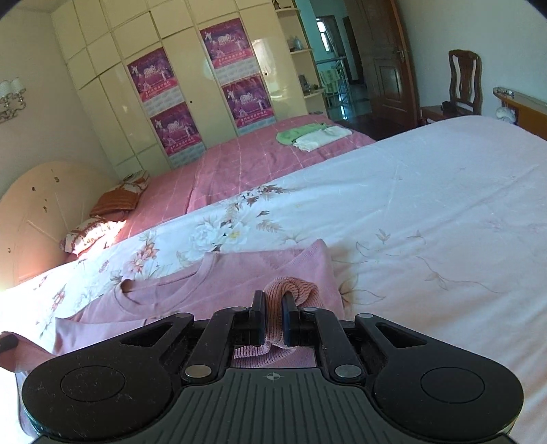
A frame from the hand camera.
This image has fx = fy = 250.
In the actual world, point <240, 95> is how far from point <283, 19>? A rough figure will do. About 1.0 meters
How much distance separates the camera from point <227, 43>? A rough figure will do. About 1.8 meters
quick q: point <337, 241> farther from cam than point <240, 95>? No
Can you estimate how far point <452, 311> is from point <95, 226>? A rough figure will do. About 1.7 meters
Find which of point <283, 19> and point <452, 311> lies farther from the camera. Point <283, 19>
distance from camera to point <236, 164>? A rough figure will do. About 1.4 meters
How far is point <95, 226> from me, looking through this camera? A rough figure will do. About 1.3 meters
